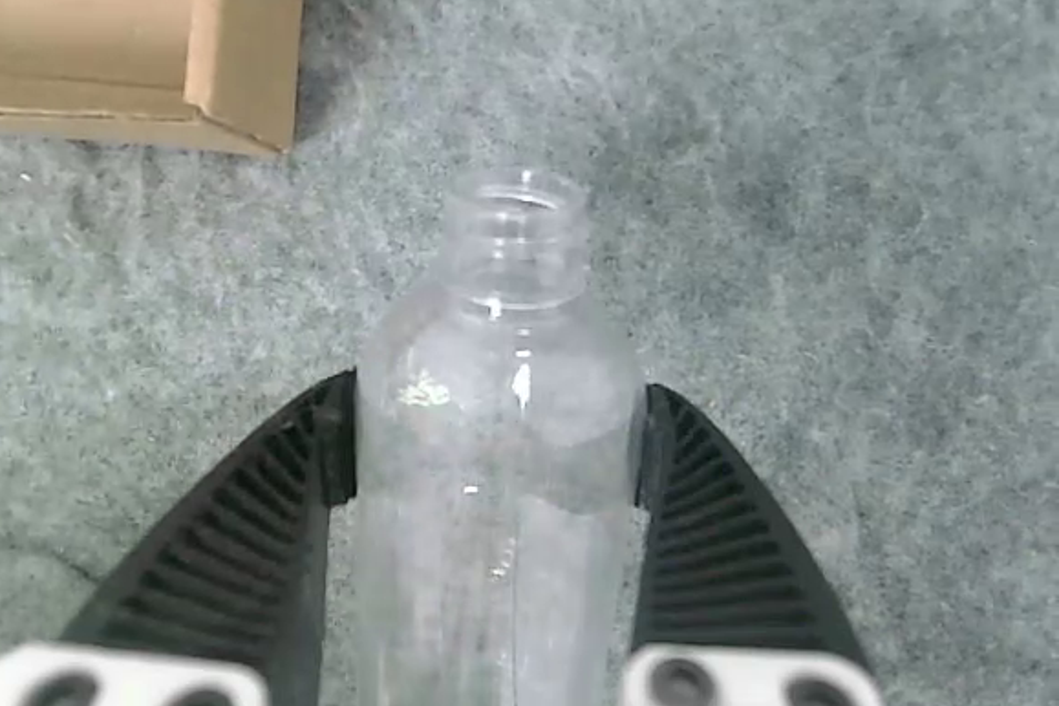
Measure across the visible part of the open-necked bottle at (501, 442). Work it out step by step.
Physical size ~ 4.5 cm
Edges: (356, 440), (640, 444)
Apparent size = sqrt((640 - 356)**2 + (444 - 440)**2) = 284 px
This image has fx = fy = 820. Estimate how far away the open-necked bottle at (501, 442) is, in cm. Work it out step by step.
Distance from the camera = focal length * physical size / apparent size = 820 * 4.5 / 284 = 13.0 cm
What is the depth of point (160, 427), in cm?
19.7
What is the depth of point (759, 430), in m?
0.20
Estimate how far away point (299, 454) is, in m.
0.11
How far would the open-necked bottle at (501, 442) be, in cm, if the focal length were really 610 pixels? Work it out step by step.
Distance from the camera = focal length * physical size / apparent size = 610 * 4.5 / 284 = 9.7 cm
